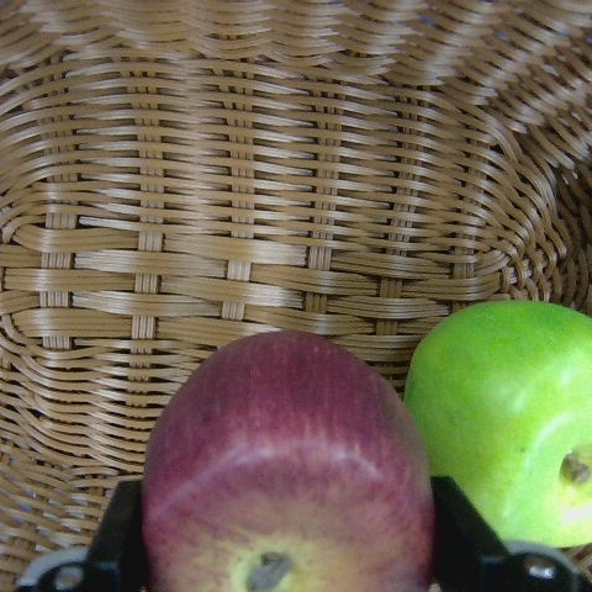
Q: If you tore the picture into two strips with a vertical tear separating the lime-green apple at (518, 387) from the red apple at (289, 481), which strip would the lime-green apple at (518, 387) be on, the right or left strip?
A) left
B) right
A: B
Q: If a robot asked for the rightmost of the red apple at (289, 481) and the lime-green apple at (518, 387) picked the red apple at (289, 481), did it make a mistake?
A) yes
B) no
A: A
